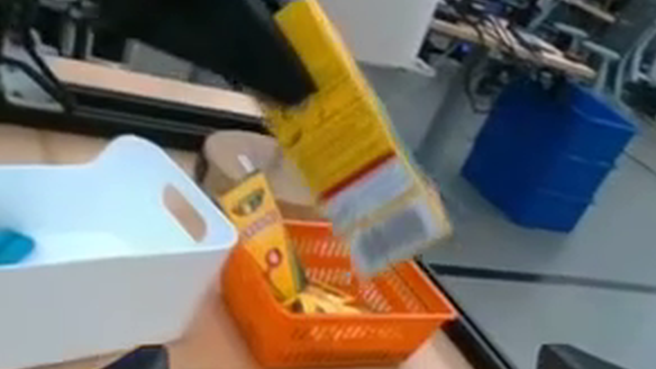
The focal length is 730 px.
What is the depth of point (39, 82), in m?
0.660
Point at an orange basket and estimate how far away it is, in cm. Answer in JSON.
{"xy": [295, 343], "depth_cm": 47.8}
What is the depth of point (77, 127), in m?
0.662
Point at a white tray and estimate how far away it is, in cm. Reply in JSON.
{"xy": [106, 291], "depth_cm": 40.2}
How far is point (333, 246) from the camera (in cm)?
58.7
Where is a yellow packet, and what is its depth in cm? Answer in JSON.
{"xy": [335, 133], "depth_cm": 26.6}
